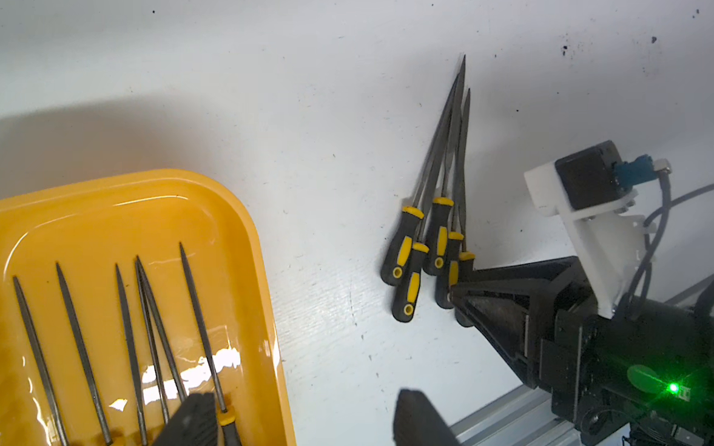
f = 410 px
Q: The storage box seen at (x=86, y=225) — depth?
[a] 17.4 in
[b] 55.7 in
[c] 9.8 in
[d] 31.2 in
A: c
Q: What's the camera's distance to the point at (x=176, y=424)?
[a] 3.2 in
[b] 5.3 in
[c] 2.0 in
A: a
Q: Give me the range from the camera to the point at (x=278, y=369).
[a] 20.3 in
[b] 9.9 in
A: b
